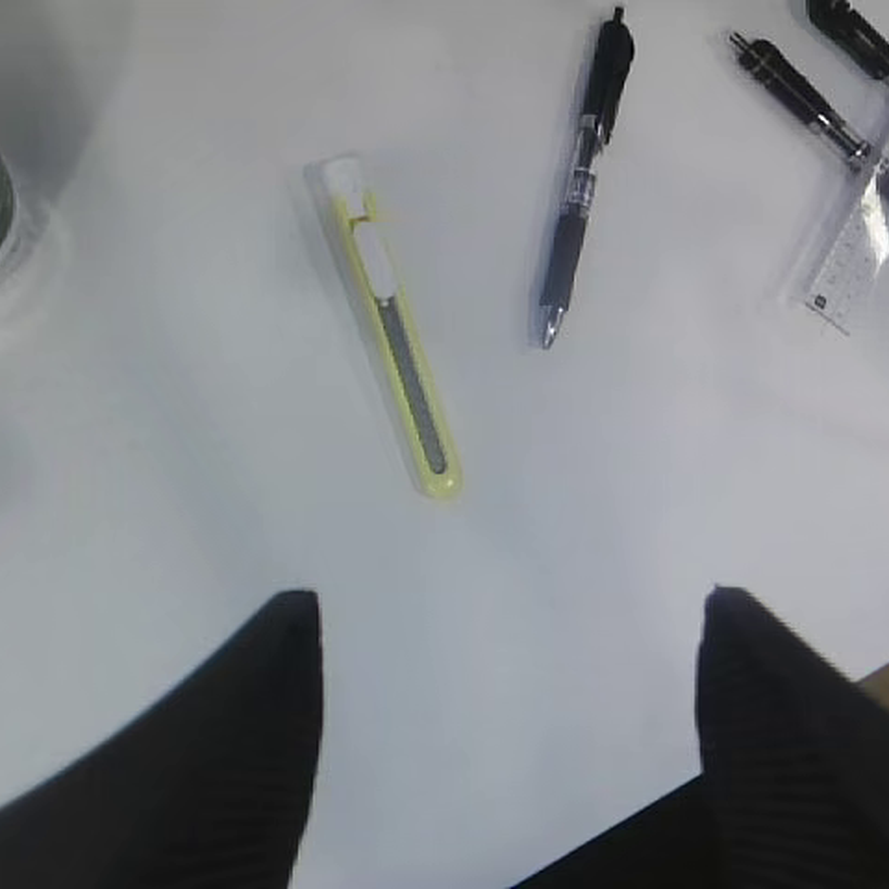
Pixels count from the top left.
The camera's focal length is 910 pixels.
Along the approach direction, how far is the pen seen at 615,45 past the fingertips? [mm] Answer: 300 millimeters
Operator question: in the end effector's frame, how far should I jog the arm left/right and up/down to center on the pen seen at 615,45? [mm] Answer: right 44 millimeters, up 79 millimeters
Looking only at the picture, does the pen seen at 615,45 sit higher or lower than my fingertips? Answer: higher
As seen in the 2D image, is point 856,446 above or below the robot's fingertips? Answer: above
